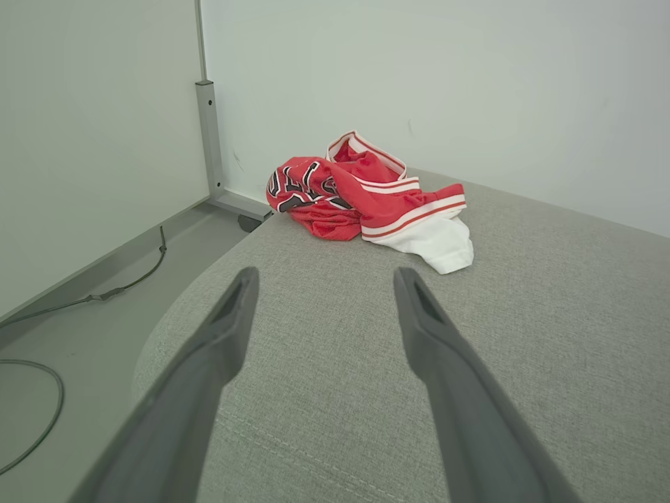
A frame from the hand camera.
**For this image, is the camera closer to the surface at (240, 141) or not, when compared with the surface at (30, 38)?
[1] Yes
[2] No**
2

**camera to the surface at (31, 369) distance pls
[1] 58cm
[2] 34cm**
1

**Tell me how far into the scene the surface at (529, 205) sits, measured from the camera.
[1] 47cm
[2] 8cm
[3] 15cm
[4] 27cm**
1

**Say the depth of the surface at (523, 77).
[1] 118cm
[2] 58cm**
2

